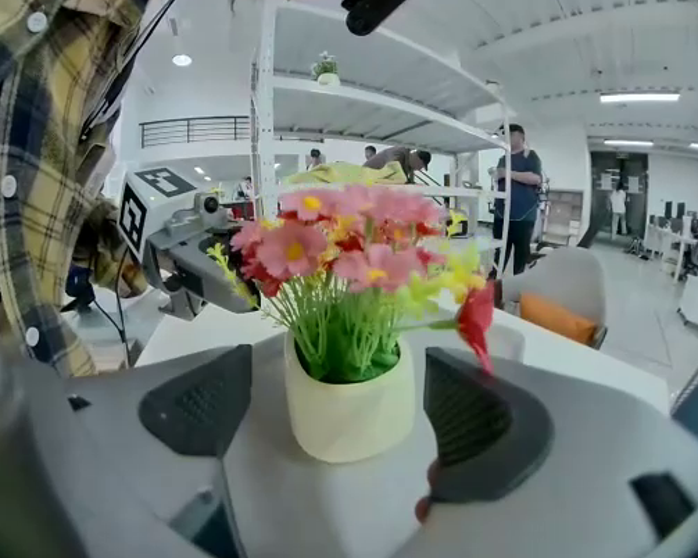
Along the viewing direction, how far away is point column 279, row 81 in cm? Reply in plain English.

Along the camera's viewing axis, point column 279, row 81 is 56.9 centimetres out.

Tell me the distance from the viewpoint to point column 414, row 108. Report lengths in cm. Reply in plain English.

The depth at point column 414, row 108 is 88.3 centimetres.

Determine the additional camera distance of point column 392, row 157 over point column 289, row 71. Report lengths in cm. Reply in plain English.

Seen from the camera, point column 392, row 157 lies further off than point column 289, row 71 by about 90.1 centimetres.

